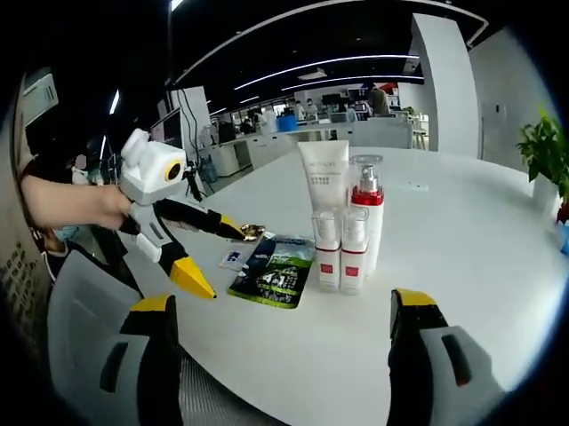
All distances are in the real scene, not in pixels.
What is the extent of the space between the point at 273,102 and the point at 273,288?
226.96 inches

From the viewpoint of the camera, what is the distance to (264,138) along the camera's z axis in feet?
9.139

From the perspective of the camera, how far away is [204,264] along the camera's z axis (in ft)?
1.109

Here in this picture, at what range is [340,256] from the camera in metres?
0.202

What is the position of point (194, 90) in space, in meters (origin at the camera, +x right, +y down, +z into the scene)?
(-2.262, -3.090, 3.627)

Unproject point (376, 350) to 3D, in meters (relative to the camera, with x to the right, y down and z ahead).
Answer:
(0.102, 0.152, 0.144)

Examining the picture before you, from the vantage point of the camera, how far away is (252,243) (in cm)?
37.3

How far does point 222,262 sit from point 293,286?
0.502 feet

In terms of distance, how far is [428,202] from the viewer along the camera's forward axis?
0.363 metres

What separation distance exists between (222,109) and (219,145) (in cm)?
250.5

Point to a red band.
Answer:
[367, 196]

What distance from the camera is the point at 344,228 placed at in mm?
184

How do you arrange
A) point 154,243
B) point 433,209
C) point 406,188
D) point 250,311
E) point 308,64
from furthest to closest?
point 308,64
point 406,188
point 433,209
point 250,311
point 154,243

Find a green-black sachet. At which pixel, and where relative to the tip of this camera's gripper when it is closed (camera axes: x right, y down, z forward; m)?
[276,278], offset (-0.021, 0.047, 0.148)

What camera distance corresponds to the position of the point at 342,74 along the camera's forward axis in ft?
13.755

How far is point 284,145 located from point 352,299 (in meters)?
2.681

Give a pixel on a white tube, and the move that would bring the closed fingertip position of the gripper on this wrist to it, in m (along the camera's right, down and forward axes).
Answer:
(325, 187), offset (0.040, -0.085, 0.091)

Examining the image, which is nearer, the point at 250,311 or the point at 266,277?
the point at 250,311

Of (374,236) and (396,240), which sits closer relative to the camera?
(374,236)

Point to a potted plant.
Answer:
[545,151]

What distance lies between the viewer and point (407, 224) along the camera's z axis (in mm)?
320
